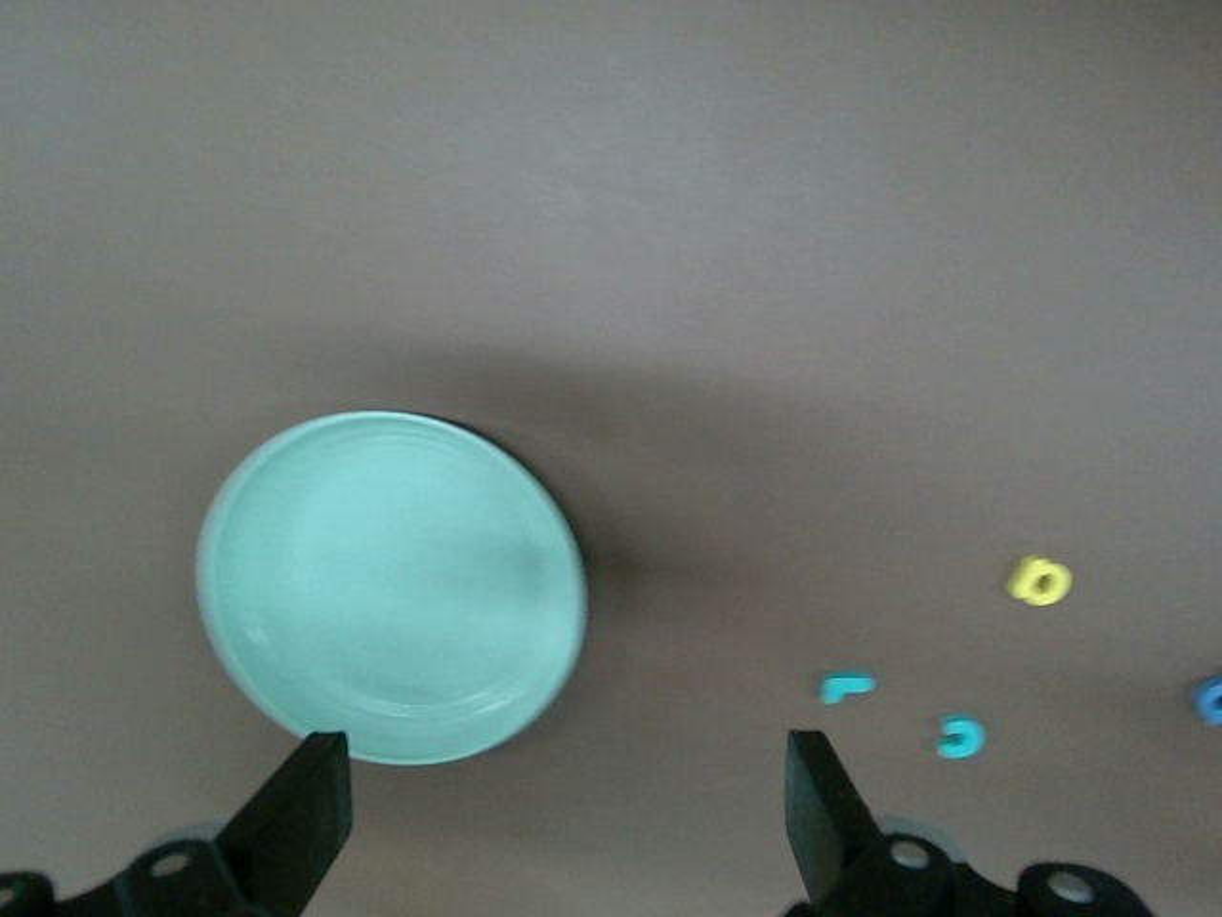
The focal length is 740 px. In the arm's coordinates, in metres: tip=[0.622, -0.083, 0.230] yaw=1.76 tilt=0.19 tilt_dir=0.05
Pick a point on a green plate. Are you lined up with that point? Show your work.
Green plate: pixel (392, 581)
Where the gripper would land: (608, 462)
Error right in the picture ~ -0.120 m
Error up in the picture ~ -0.064 m
Picture right, in the arm's axes = (cos(yaw), sin(yaw)) = (cos(1.76), sin(1.76)) = (-0.188, 0.982)
Picture up, in the arm's axes = (-sin(yaw), cos(yaw)) = (-0.982, -0.188)
Move = error right * picture right + error up * picture up = -0.120 * (-0.188, 0.982) + (-0.064) * (-0.982, -0.188) = (0.085, -0.106) m
Goal = tip + move = (0.622, -0.083) + (0.085, -0.106) = (0.707, -0.189) m
Distance to move = sqrt(0.085**2 + (-0.106)**2) = 0.136 m
Lined up (within 0.02 m)? 0.136 >= 0.02, so no
